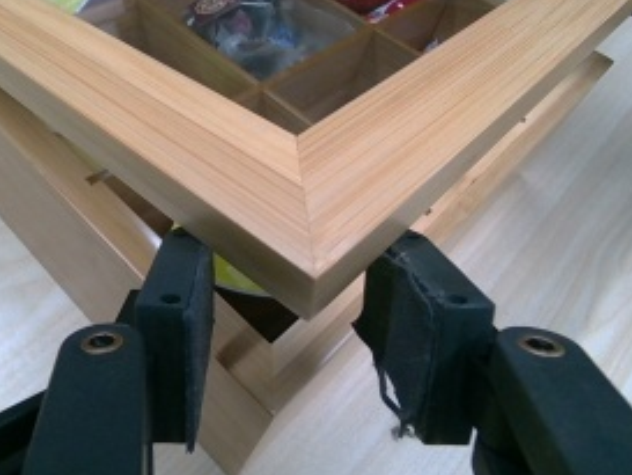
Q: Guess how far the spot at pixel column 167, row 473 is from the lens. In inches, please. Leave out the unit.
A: 6.4
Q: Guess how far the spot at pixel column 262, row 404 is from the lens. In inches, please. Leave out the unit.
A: 4.4
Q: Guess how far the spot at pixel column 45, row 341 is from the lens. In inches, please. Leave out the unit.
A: 6.9
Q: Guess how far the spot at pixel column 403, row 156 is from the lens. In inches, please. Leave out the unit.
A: 3.6
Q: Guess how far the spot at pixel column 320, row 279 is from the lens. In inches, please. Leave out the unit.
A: 2.9
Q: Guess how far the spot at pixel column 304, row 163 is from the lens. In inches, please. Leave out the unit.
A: 3.4
